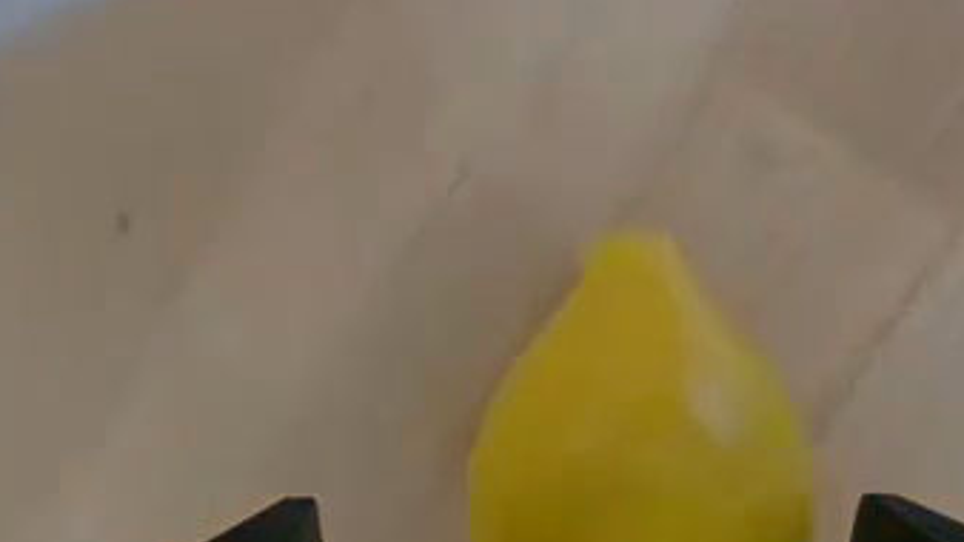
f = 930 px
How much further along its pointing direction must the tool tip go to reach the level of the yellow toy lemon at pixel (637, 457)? 0.006m
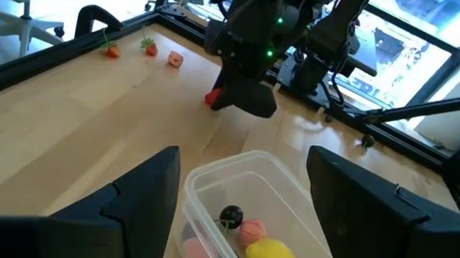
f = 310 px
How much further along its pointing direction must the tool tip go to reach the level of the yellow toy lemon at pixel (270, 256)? 0.123m
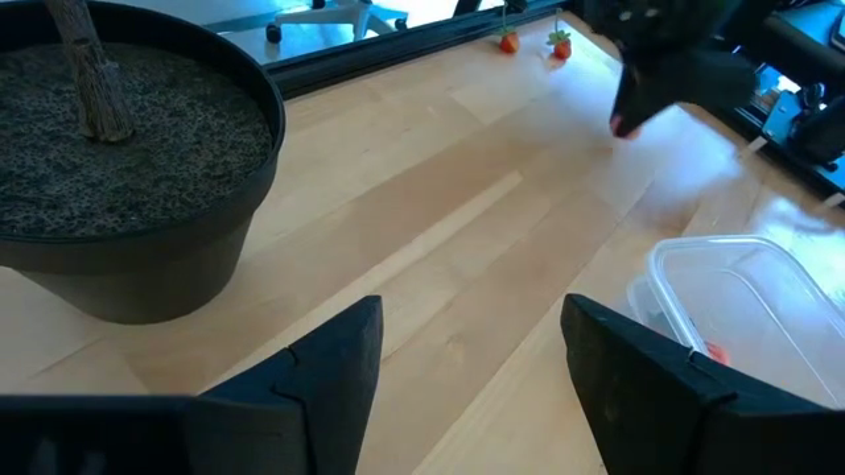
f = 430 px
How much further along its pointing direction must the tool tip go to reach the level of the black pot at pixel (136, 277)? 0.044m
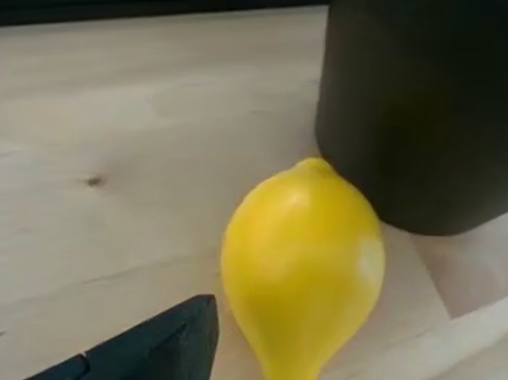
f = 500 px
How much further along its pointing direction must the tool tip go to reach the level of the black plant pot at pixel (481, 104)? 0.017m
